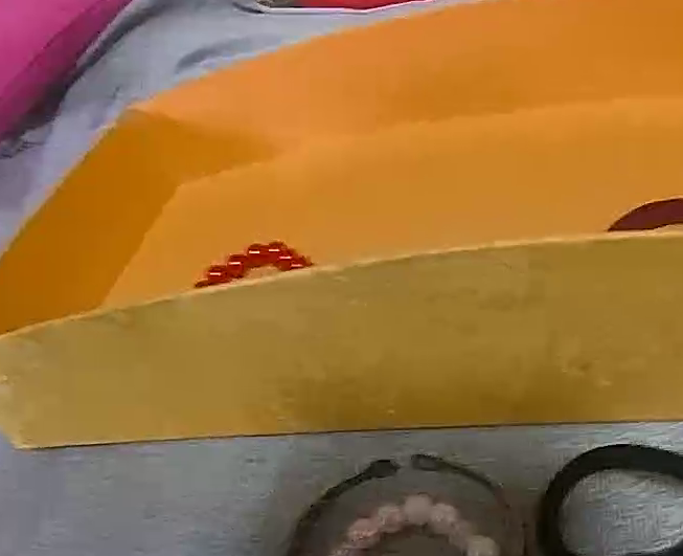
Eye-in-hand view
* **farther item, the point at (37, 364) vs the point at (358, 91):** The point at (358, 91).
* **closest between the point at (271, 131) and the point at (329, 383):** The point at (329, 383).
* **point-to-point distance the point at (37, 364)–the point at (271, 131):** 19.7 cm.
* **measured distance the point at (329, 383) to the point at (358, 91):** 19.8 cm.
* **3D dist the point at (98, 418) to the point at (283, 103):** 19.7 cm.
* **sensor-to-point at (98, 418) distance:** 21.5 cm.
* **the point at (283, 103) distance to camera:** 33.9 cm.
